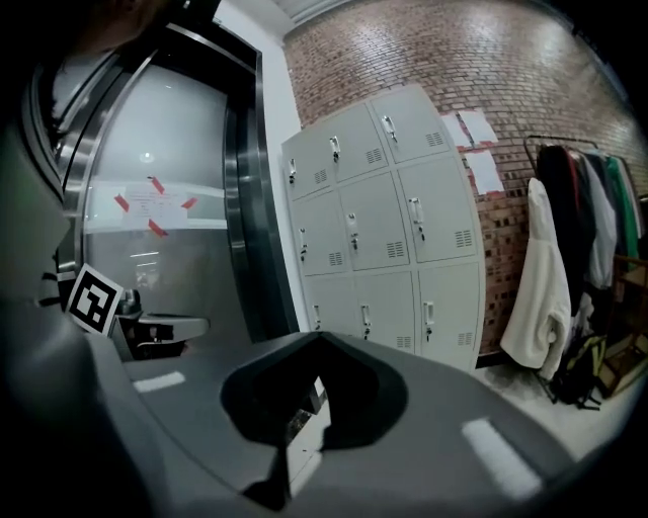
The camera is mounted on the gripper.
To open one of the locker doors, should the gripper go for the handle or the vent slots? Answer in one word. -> Handle
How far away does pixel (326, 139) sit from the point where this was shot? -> 71.2 centimeters
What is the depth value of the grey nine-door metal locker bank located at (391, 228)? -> 62.3 centimeters
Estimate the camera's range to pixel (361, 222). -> 67.9 centimeters
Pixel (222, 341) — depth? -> 61.9 centimeters
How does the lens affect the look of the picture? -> Wide-angle distortion with dark corners
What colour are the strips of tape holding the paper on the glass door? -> The strips of tape are red.
